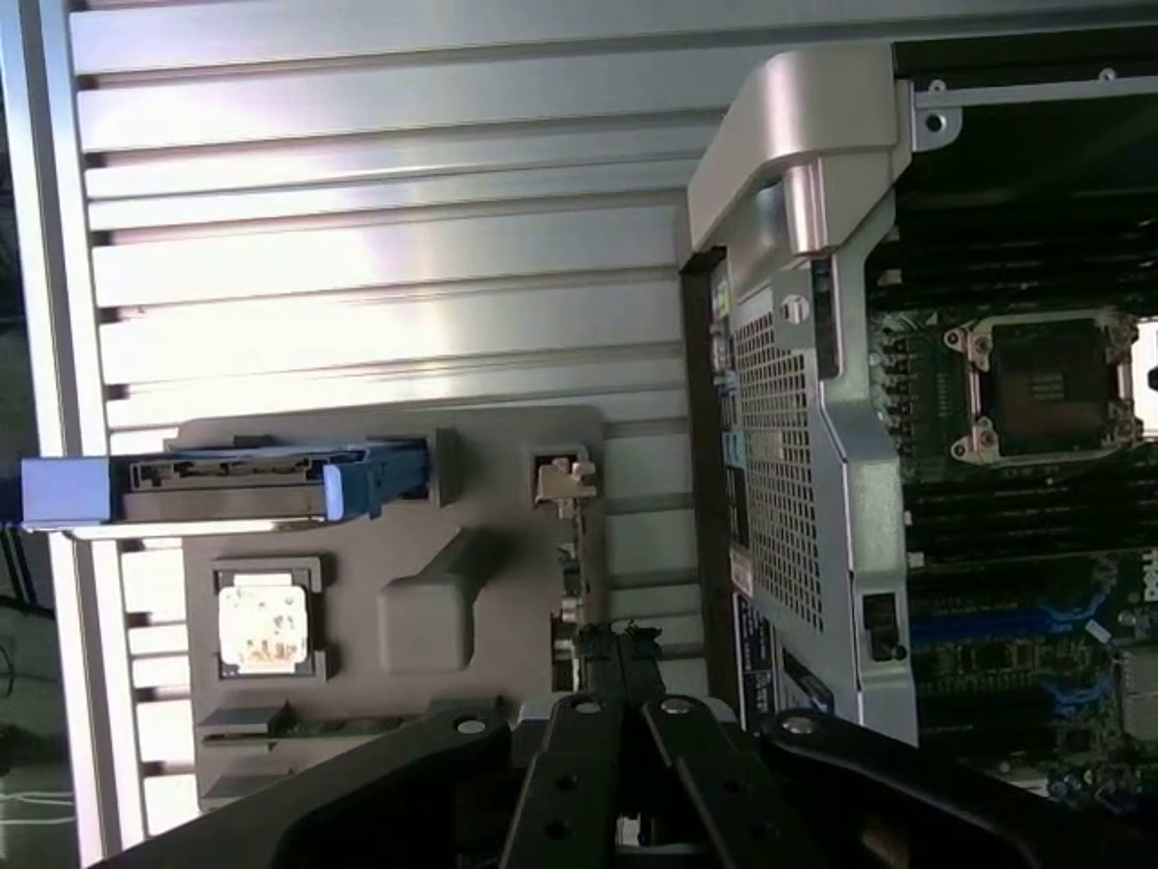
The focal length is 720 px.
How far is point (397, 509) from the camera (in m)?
0.37
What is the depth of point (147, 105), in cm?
36.6
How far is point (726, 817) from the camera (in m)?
0.08
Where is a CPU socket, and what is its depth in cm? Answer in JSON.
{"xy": [1046, 375], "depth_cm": 35.3}
